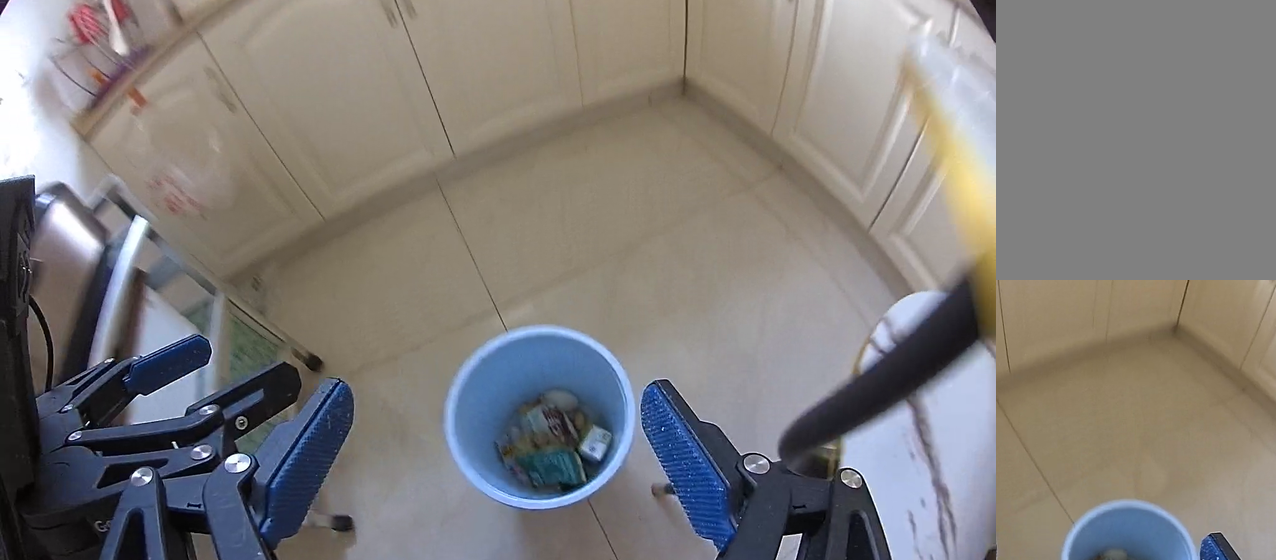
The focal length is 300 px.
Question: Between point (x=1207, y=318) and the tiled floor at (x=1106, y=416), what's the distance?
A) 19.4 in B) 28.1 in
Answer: B)

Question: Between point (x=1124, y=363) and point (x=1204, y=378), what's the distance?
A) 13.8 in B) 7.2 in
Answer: A)

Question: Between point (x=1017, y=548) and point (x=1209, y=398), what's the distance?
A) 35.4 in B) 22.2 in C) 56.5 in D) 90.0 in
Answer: A)

